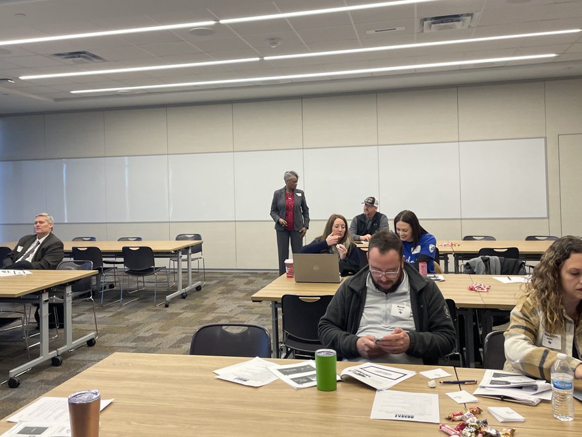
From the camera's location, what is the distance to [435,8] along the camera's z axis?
212 inches

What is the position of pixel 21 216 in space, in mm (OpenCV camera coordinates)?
(-5905, -44, 11046)

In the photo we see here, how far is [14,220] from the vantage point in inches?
437

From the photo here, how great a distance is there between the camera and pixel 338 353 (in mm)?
2725

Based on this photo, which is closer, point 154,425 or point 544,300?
point 154,425

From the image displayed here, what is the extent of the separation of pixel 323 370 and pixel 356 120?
810 cm

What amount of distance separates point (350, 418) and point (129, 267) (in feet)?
20.1

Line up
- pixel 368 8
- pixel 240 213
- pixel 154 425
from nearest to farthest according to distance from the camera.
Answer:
1. pixel 154 425
2. pixel 368 8
3. pixel 240 213

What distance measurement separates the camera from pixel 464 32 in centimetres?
629

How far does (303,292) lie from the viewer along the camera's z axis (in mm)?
3920

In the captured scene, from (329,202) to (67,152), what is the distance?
5683mm

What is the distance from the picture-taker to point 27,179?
1098cm

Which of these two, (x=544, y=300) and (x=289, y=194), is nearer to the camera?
(x=544, y=300)

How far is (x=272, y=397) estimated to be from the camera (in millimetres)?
1947

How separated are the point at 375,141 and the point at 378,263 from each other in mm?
7203

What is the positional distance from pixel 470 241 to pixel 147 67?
525cm

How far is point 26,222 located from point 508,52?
9894 mm

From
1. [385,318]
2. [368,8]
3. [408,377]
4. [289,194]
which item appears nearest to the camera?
[408,377]

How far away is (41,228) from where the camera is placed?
582 centimetres

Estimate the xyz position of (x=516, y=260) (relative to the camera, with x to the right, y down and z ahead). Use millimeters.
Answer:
(1993, 367, 4708)

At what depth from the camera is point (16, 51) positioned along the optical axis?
6366 millimetres

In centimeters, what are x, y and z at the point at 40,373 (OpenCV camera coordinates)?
(-222, 137, 454)
